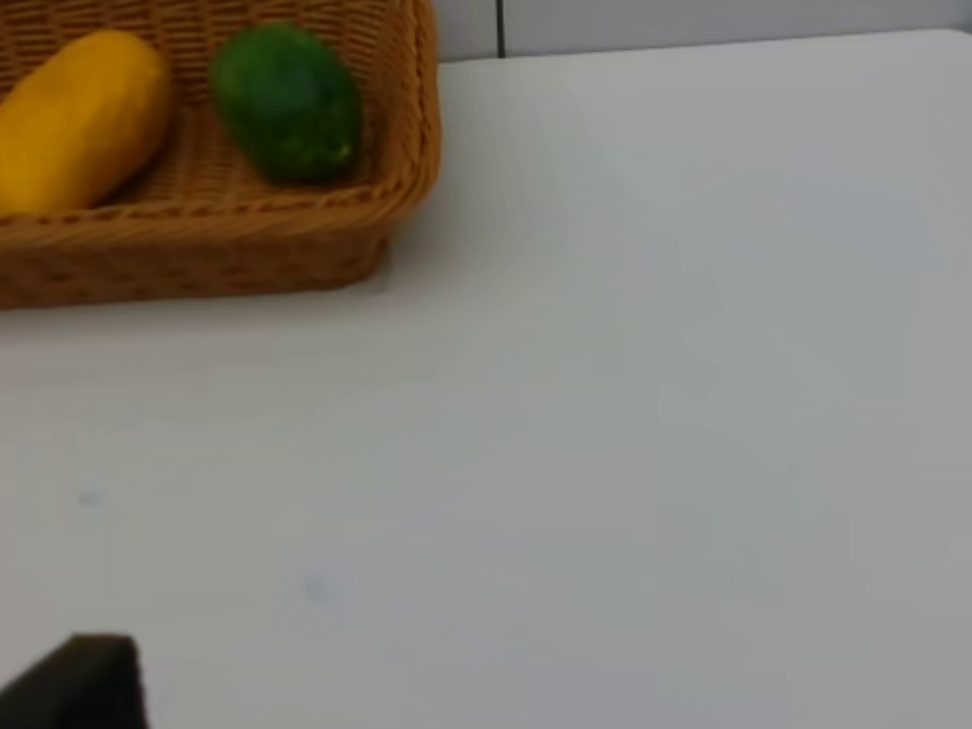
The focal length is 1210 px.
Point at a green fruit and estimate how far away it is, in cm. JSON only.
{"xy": [290, 99], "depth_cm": 55.9}
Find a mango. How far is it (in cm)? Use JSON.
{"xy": [73, 117], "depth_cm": 55.4}
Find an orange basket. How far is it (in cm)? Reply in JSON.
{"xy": [149, 258], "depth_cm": 51.4}
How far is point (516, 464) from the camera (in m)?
0.48
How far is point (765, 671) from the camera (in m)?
0.41
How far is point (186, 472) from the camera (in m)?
0.48
